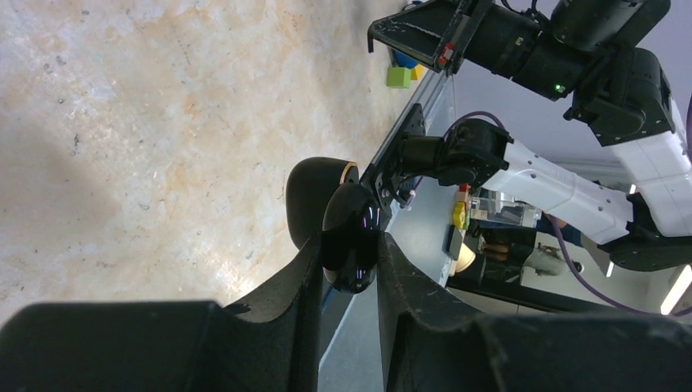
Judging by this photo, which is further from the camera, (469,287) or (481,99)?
(469,287)

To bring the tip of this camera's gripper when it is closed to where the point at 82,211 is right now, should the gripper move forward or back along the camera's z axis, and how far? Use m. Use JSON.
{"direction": "forward", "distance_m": 0.039}

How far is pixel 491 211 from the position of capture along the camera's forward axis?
1.12 meters

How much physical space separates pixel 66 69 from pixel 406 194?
49.4cm

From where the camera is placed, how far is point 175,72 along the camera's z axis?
224 mm

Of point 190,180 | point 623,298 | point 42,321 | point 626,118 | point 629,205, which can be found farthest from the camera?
point 623,298

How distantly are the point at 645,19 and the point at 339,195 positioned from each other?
0.31 meters

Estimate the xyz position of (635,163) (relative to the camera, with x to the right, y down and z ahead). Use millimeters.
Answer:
(297, -34, 365)

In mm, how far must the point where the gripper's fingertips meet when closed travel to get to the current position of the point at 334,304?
313

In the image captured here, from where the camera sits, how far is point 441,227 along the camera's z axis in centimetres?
85.2

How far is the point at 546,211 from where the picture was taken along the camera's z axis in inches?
18.94

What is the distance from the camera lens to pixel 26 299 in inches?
6.80

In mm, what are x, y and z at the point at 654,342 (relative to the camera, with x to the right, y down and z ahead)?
(27, 13, 31)

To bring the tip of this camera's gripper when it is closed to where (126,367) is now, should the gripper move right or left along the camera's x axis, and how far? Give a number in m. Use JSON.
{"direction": "left", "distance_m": 0.019}

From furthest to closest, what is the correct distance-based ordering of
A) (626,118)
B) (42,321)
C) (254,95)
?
(626,118) → (254,95) → (42,321)

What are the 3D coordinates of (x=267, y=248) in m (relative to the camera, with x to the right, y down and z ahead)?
(-0.078, 0.048, 0.325)

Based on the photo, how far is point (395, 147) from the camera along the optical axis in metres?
0.52

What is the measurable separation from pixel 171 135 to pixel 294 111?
0.421ft

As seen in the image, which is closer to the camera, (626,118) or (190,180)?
(190,180)

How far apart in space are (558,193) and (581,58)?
19.2cm

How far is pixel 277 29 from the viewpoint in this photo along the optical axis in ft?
0.97

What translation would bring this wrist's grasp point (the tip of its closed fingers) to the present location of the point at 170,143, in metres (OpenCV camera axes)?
(-0.118, -0.054, 0.078)

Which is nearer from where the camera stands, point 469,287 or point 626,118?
point 626,118

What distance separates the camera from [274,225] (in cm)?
32.9

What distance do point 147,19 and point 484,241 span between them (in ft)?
19.28

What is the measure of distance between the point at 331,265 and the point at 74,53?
0.556 ft

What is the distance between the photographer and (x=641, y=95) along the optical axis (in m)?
0.31
